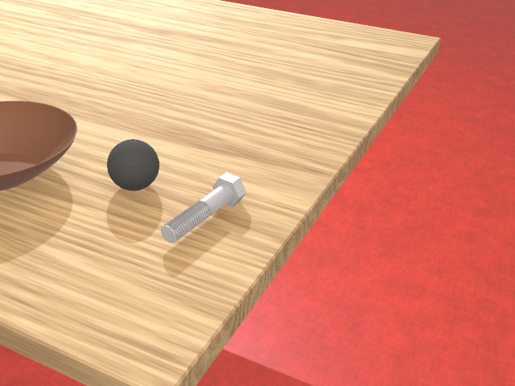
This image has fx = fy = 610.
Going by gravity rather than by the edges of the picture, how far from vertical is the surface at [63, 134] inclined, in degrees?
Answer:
46 deg
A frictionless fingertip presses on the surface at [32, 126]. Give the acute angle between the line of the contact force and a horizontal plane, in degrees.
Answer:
49 deg
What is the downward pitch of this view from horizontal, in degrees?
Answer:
33 deg
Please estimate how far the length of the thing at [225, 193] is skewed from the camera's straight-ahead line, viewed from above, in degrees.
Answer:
33 deg
